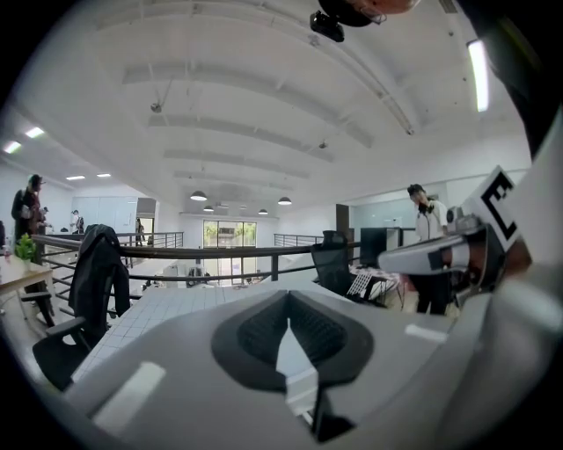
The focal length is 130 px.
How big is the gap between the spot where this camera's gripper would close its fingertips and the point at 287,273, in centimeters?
119.2

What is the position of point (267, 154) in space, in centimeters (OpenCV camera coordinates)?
(-48.0, -206.1, 358.9)

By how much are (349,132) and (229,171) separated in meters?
3.76

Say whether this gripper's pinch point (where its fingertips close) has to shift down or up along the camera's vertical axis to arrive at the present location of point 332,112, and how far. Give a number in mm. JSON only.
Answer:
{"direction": "up", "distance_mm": 2311}

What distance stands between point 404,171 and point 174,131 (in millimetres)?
5276

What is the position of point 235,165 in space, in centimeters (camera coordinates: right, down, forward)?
(-154.0, -186.4, 383.7)

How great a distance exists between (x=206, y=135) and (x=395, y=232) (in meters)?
4.10

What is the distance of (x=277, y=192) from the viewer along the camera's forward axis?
586.5 cm

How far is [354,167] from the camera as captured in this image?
3.38 meters

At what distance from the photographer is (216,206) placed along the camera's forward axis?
5323 millimetres

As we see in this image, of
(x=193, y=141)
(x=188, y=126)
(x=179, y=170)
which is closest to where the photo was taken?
(x=188, y=126)

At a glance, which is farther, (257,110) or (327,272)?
(257,110)

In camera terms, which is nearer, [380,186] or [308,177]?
[380,186]

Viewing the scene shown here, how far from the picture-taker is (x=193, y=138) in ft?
8.37

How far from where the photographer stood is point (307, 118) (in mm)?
2318

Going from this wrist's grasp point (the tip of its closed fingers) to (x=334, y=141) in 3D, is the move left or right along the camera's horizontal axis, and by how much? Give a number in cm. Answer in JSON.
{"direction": "right", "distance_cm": 127.8}

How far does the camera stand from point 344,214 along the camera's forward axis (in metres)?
4.39

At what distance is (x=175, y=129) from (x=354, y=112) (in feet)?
12.65

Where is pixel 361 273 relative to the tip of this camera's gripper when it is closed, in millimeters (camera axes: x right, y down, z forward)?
(771, 441, 1071)

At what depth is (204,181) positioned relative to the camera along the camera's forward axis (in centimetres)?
434.7

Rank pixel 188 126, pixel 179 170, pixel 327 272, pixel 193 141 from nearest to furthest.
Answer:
pixel 327 272, pixel 188 126, pixel 193 141, pixel 179 170

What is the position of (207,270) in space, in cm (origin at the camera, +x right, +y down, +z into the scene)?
(-350.2, 207.3, 536.9)

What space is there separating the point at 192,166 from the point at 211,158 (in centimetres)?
87.4

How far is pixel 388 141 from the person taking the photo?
2.48 m

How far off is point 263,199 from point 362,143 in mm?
4435

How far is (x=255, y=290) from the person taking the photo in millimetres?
845

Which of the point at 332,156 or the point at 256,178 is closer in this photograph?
the point at 332,156
